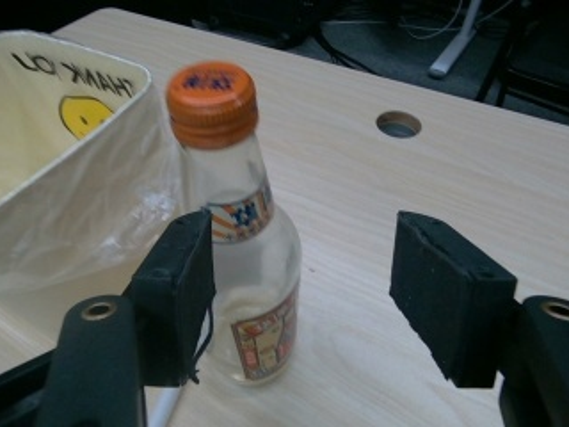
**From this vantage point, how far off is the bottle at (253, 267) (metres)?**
Around 0.158 metres

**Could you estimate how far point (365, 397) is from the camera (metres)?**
Around 0.252 metres

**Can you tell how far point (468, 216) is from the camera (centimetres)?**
Around 34.9 centimetres

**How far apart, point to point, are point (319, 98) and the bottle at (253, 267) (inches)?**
Around 13.8 inches

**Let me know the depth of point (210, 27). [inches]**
Around 72.5 inches

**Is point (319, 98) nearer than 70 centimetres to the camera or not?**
Yep

